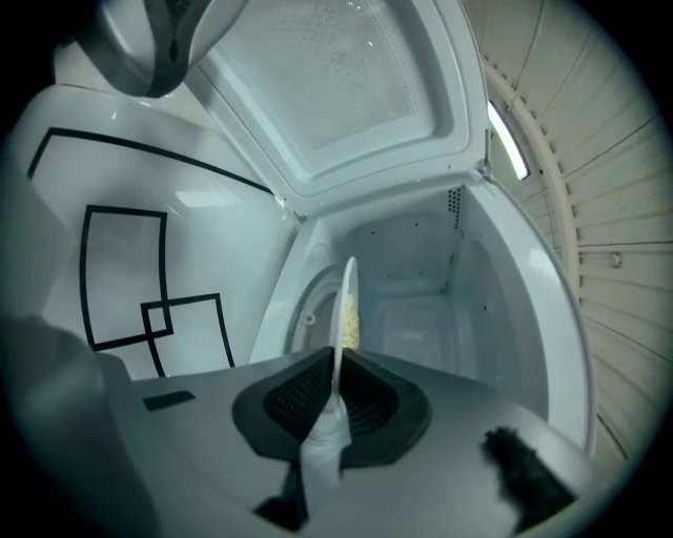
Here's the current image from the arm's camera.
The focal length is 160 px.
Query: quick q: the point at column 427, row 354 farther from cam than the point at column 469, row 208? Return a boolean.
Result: True
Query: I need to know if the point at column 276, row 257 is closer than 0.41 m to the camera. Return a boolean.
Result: True
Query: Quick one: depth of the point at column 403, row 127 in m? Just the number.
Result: 0.115
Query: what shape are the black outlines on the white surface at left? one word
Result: Rectangular
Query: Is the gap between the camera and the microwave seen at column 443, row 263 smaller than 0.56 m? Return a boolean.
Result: True
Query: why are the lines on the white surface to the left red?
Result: They aren't red, they're black.
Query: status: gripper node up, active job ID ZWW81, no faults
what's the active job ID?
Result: It's ZWW81
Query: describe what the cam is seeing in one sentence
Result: A gripper holds a thin white object with pale yellow bits on it in front of an open white microwave, beside a white surface marked with black lines.
